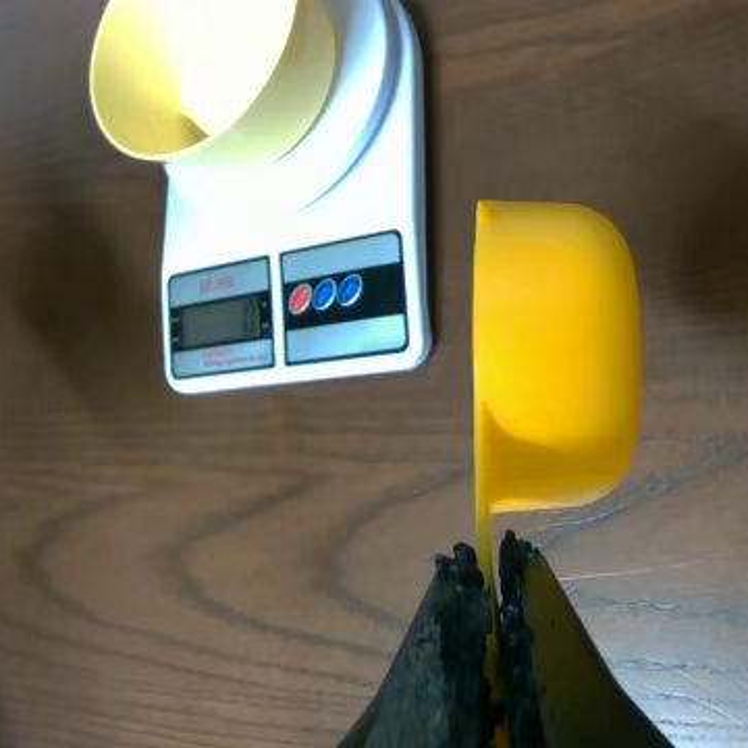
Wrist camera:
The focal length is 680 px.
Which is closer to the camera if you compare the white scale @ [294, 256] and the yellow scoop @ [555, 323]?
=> That would be the yellow scoop.
